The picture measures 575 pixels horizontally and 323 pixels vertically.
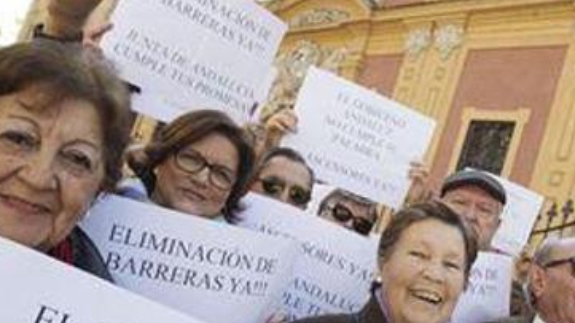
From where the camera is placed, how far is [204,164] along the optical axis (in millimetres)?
2812

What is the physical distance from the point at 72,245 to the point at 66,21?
0.97m

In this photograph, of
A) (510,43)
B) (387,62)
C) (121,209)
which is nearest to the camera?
(121,209)

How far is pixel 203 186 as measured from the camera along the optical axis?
2.82m

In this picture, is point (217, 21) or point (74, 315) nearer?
point (74, 315)

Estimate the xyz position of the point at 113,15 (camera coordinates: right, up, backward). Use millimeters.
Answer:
(-769, 660, -3669)

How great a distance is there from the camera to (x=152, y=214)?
2.53 m

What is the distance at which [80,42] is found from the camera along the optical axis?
2.71m

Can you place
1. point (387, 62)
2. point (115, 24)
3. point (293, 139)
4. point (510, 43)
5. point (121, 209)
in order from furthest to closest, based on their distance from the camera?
point (387, 62) > point (510, 43) > point (293, 139) > point (115, 24) > point (121, 209)

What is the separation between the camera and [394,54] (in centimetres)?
1948

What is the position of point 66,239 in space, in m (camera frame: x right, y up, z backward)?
(-0.54, -0.20, -1.99)

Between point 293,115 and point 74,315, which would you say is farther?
point 293,115

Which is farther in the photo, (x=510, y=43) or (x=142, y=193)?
(x=510, y=43)

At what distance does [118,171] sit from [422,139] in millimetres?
2980

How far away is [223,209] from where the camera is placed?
9.70 ft

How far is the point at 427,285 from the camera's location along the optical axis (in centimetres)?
226

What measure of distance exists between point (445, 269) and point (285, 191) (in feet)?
5.28

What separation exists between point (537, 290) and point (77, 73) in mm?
2144

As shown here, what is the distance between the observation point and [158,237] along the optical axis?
2529 millimetres

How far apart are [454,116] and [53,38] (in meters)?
15.1

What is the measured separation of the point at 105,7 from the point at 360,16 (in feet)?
57.4

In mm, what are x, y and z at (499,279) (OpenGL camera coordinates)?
(1000, -556, -3437)

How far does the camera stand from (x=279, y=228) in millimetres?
3220
